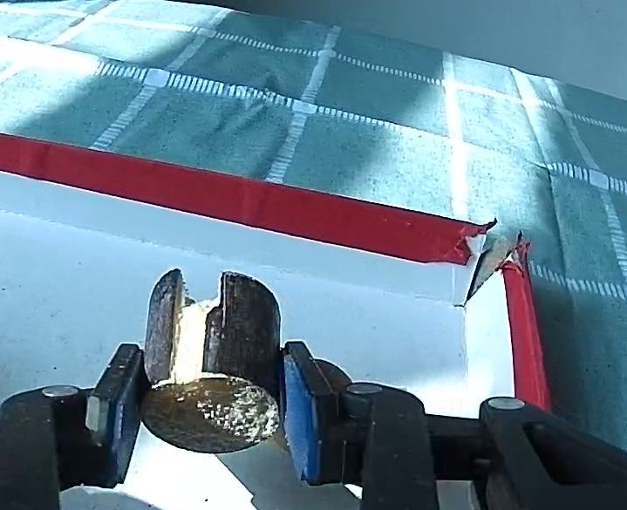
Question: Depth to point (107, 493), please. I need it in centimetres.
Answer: 16.9 centimetres

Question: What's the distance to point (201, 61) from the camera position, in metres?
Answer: 0.415 metres

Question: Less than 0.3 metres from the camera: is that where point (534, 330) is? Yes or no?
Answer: Yes

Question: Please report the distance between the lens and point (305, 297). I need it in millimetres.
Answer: 245 millimetres

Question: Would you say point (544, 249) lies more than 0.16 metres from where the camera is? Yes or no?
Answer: Yes

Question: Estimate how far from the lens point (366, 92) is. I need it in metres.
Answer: 0.414 metres

